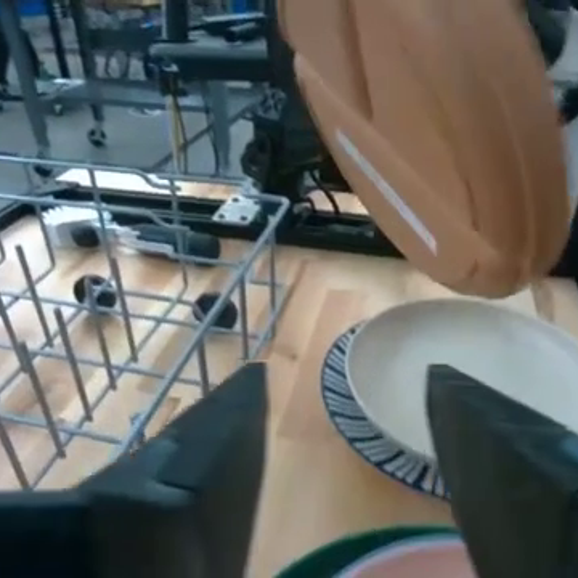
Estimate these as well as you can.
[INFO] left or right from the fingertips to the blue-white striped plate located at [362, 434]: right
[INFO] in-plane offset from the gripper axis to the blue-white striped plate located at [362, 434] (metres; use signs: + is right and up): [0.031, -0.158]
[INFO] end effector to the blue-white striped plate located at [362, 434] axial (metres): 0.208
